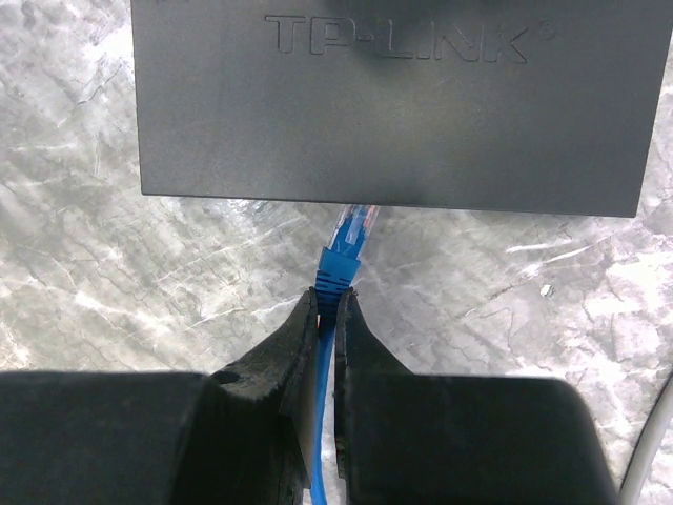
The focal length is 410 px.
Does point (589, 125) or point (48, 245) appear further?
point (48, 245)

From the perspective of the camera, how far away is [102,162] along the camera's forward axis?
15.6 centimetres

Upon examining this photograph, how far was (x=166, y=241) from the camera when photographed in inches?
6.38

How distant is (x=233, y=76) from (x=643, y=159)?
127 millimetres

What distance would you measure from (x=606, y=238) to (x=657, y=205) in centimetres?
2.1

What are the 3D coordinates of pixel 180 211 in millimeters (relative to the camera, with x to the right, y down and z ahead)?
(-63, -15, 159)

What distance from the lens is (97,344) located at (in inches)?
6.80

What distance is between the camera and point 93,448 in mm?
31

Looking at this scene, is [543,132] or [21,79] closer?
[543,132]

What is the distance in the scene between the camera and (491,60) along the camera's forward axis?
120mm

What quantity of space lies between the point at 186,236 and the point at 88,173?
4.4 centimetres

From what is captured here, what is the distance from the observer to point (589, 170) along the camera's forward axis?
126 millimetres

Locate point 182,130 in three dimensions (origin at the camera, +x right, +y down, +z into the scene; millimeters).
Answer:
(-50, -37, 127)

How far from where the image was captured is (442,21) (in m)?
0.119

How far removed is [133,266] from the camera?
0.165 metres

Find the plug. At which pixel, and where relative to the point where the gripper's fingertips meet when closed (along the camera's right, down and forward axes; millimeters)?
(347,240), offset (6, -22, -9)

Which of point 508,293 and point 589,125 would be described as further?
point 508,293

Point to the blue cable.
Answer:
[321, 422]

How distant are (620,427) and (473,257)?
0.100 m
